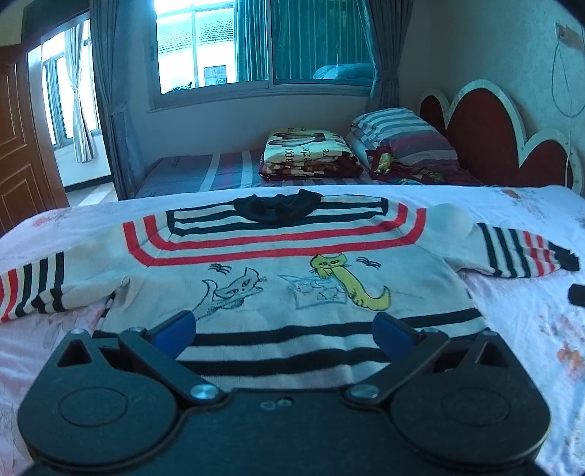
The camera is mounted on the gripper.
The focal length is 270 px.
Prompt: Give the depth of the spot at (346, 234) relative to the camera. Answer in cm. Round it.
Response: approx. 39cm

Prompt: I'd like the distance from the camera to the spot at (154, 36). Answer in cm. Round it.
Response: approx. 126cm

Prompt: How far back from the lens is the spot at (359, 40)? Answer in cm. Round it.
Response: approx. 192cm

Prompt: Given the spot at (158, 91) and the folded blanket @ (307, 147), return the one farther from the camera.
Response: the spot at (158, 91)

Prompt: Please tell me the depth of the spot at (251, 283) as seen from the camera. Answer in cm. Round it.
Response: approx. 31cm

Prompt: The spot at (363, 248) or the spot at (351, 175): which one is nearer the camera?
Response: the spot at (363, 248)

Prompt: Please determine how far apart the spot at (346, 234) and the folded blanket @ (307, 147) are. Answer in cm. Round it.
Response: approx. 103cm

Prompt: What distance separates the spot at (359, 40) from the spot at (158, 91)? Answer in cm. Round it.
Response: approx. 185cm

